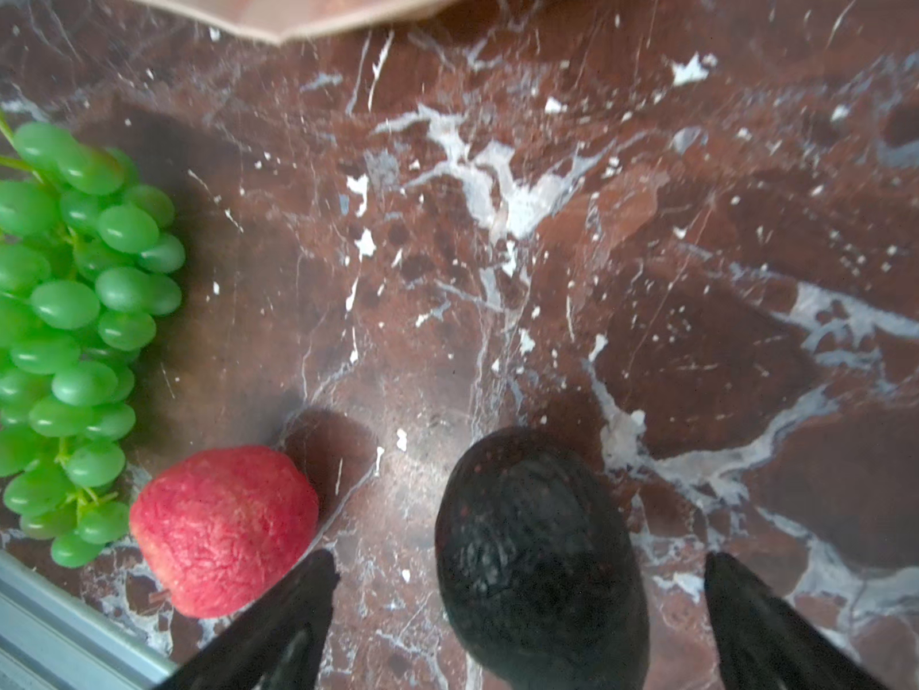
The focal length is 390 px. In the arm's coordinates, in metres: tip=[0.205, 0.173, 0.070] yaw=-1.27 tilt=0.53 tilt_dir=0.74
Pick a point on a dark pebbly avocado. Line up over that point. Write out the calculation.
Dark pebbly avocado: at (537, 571)
Where the gripper would land: (514, 559)
Error right in the image ≈ 0.007 m
Error up in the image ≈ -0.002 m
Image right, in the arm's axes = (cos(yaw), sin(yaw)) = (cos(-1.27), sin(-1.27)) = (0.296, -0.955)
Image up, in the arm's axes = (-sin(yaw), cos(yaw)) = (0.955, 0.296)
Move = error right × image right + error up × image up = 0.007 × (0.296, -0.955) + (-0.002) × (0.955, 0.296) = (0.000, -0.007) m
Goal = tip + move = (0.205, 0.173) + (0.000, -0.007) = (0.205, 0.166) m
Length of the move = √(0.000² + (-0.007)²) = 0.007 m
Lined up before the move (within 0.02 m)? 0.007 < 0.02, so yes
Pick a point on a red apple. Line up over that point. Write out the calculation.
Red apple: at (224, 518)
Where the gripper would land: (514, 559)
Error right in the image ≈ -0.104 m
Error up in the image ≈ -0.003 m
Image right, in the arm's axes = (cos(yaw), sin(yaw)) = (cos(-1.27), sin(-1.27)) = (0.296, -0.955)
Image up, in the arm's axes = (-sin(yaw), cos(yaw)) = (0.955, 0.296)
Move = error right × image right + error up × image up = -0.104 × (0.296, -0.955) + (-0.003) × (0.955, 0.296) = (-0.034, 0.098) m
Goal = tip + move = (0.205, 0.173) + (-0.034, 0.098) = (0.171, 0.271) m
Length of the move = √((-0.034)² + 0.098²) = 0.104 m
Lined up before the move (within 0.02 m)? 0.104 ≥ 0.02, so no
